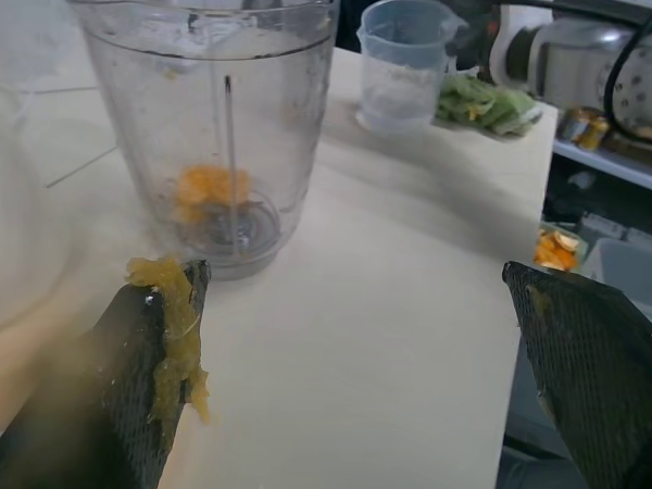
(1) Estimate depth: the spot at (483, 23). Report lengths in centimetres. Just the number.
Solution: 34.1
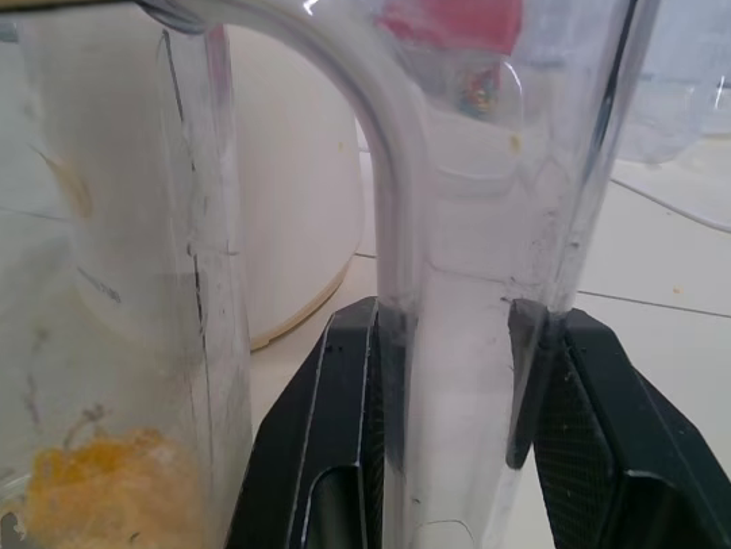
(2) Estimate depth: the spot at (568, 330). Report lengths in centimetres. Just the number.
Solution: 7.8
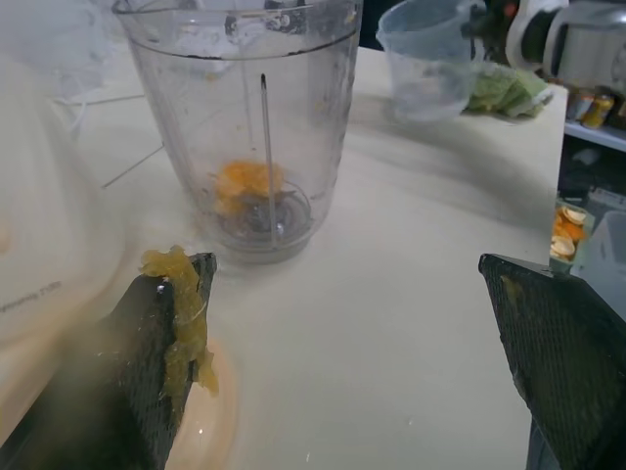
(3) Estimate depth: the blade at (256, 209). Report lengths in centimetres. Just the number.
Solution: 23.7
